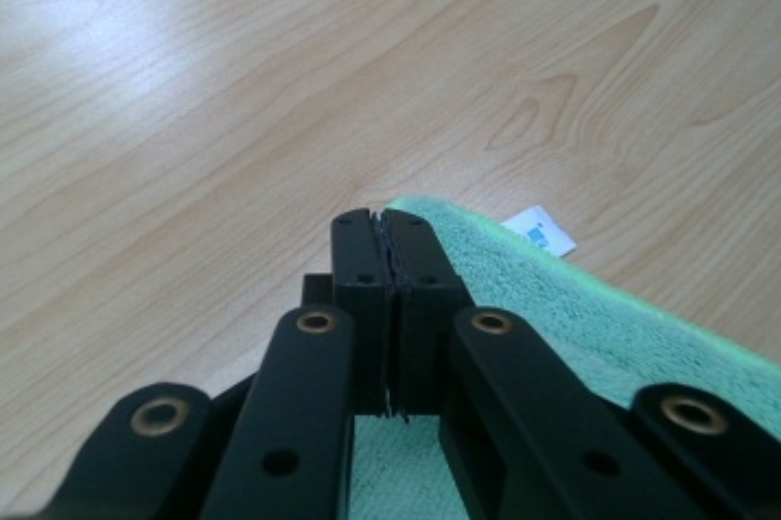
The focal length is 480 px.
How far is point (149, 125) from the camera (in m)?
0.183
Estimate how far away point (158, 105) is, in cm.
18.8
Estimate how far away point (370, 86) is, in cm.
19.6
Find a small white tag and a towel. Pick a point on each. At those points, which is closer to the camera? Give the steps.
Small white tag: pixel (530, 223), depth ≈ 16.9 cm
Towel: pixel (626, 346), depth ≈ 14.6 cm
Compare the depths: 14.6 < 16.9
Answer: towel
